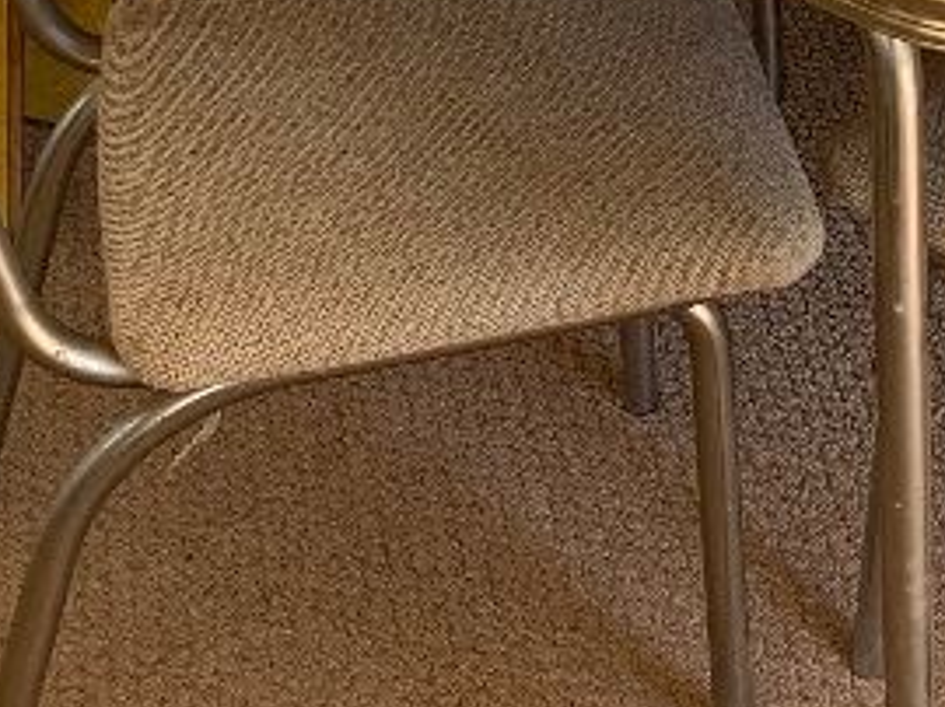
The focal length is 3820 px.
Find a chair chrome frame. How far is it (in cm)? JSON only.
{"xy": [176, 411], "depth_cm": 204.0}
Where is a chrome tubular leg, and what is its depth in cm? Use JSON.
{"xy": [908, 537], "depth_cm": 200.7}
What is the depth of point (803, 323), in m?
2.753
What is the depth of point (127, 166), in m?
2.136
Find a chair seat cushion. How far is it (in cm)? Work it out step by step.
Location: (435, 145)
Opposite edges: (99, 187), (771, 103)
Size in the image = √((771 − 99)² + (187 − 103)²) = 677 px
Actual size ≈ 38.3 cm
Depth = focal length × actual size / size in the image = 3820 × 38.3 / 677 = 216.1 cm
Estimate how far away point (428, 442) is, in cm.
260.7
